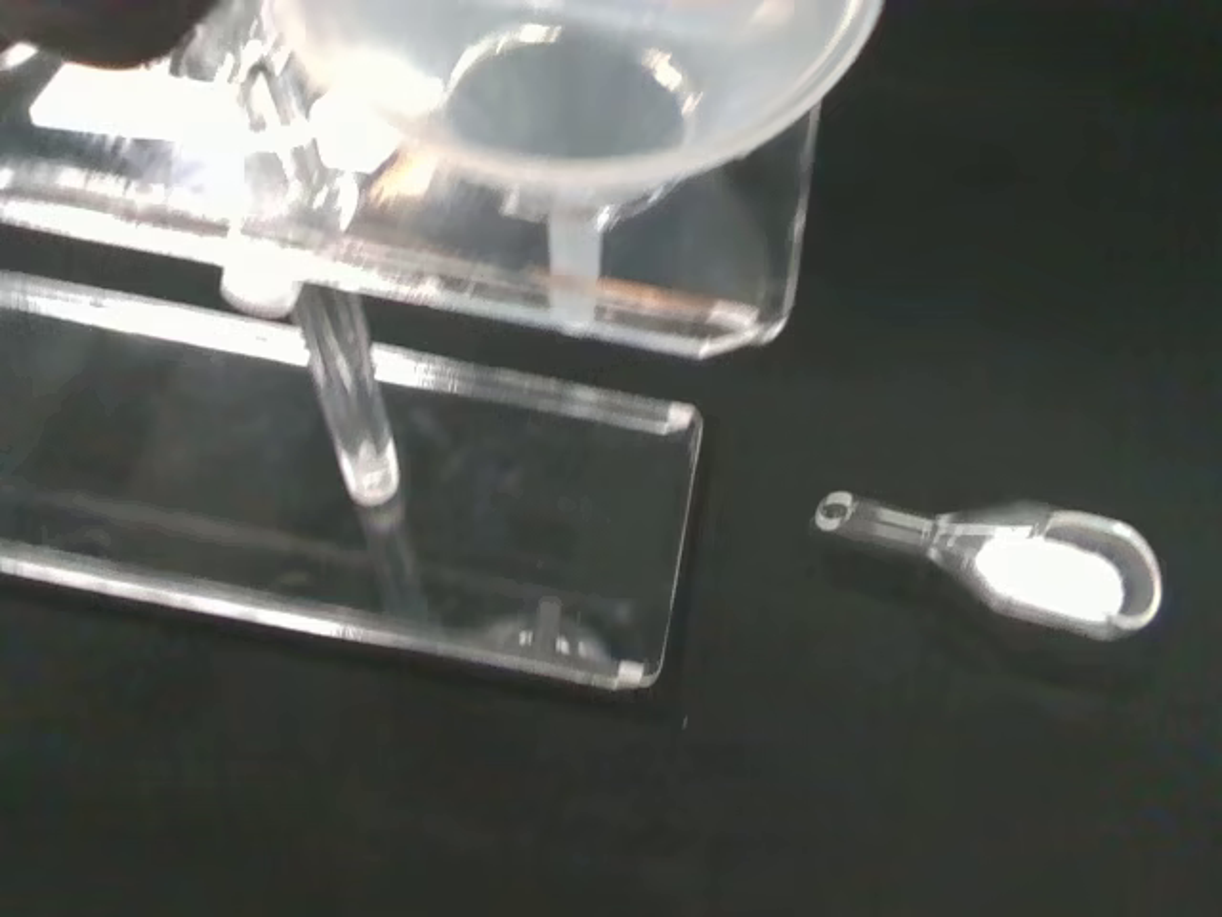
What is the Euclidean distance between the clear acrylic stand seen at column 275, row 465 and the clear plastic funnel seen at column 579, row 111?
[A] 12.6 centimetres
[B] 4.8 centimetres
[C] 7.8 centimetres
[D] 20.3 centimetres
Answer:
D
